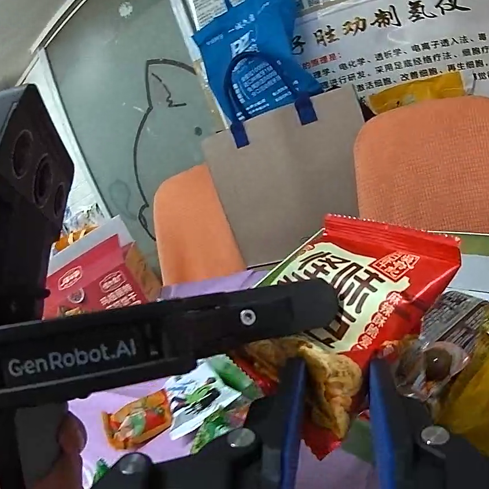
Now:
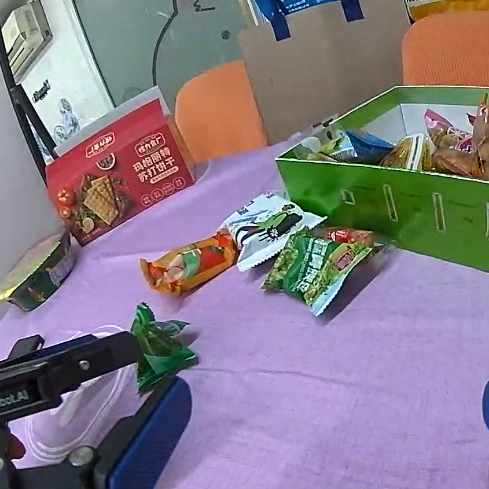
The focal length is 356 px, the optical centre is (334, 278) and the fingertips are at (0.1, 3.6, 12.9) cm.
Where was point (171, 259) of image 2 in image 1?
[124, 417]
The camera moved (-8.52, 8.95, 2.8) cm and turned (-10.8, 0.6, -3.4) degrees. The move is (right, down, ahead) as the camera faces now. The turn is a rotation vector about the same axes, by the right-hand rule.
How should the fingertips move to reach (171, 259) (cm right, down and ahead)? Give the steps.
Same point in image 1: (124, 417)
Lens distortion: too large to triangulate
Estimated depth ≈ 30.3 cm
Right of the camera ≈ -15.0 cm
Down from the camera ≈ -1.8 cm
Offset = (right, down, depth) − fingertips = (-15.0, -1.8, 30.3) − (0.1, 3.6, 12.9) = (-15.1, -5.4, 17.4) cm
Between the fingers? no
